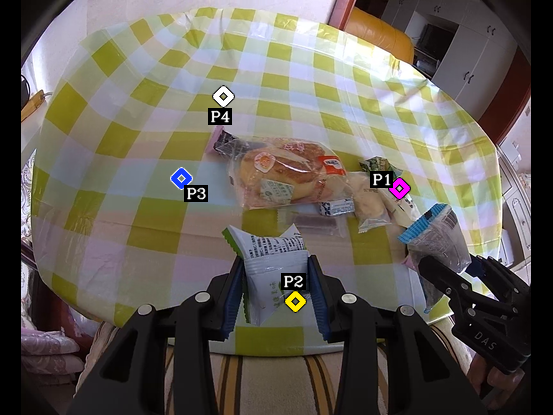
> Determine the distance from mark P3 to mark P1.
My estimate is 262 millimetres.
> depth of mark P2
Approximately 157 millimetres.
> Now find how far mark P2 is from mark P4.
Roughly 328 millimetres.
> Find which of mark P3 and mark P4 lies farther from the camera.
Mark P4 lies farther out.
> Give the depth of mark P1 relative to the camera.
About 214 millimetres.
